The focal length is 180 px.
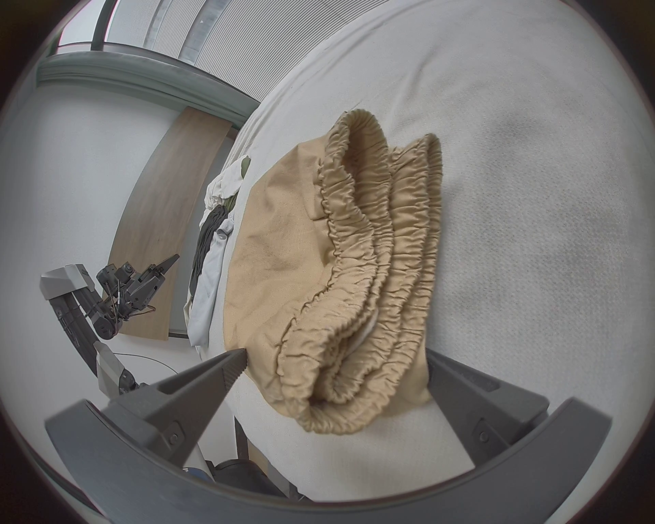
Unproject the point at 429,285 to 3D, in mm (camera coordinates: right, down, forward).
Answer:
(47, 10, 74)

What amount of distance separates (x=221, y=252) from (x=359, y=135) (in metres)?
0.443

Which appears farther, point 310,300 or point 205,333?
point 205,333

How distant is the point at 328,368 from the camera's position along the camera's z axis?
6.1 centimetres

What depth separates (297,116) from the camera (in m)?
0.277

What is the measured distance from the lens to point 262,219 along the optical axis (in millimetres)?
174

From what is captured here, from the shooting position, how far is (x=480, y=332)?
61 millimetres

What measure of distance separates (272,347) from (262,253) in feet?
0.362

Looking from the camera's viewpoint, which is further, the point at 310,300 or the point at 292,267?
the point at 292,267

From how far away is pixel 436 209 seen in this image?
0.250ft

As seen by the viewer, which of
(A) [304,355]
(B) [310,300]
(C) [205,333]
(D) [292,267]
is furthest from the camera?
(C) [205,333]

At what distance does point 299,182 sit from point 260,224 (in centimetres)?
5.7

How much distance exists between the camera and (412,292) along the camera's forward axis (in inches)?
2.95

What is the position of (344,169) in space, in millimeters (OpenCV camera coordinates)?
(8, -45, 78)

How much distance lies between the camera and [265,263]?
0.160 meters

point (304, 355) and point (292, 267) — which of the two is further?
point (292, 267)

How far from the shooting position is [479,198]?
70 mm

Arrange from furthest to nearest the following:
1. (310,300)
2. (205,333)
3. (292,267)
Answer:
(205,333) > (292,267) > (310,300)

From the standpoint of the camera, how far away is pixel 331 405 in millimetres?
58

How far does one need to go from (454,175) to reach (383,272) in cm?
7.2

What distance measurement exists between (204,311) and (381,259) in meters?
0.490

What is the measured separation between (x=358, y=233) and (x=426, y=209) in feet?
0.115

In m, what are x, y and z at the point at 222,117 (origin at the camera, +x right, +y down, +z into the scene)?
(-0.757, -1.052, 0.933)
